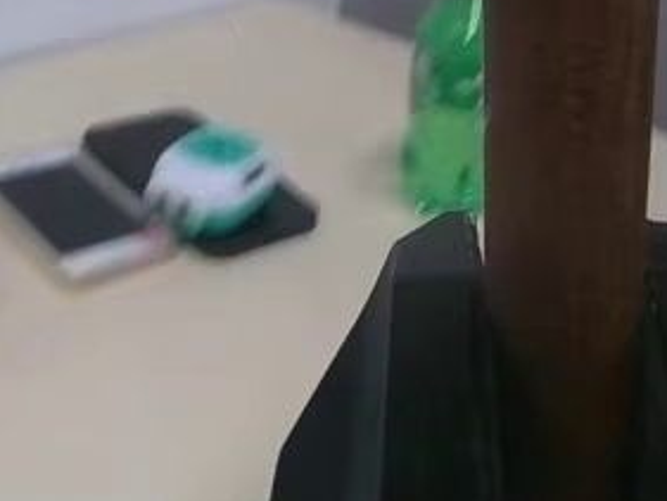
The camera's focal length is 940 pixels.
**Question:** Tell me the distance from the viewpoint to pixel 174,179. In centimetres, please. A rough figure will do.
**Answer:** ~49cm

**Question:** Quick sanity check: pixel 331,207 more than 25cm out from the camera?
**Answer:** yes

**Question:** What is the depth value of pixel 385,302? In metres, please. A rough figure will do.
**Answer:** ~0.07m

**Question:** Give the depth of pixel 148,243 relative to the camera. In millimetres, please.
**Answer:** ~492mm

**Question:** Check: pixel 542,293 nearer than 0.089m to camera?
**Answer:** yes

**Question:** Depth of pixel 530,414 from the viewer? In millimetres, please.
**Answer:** ~73mm

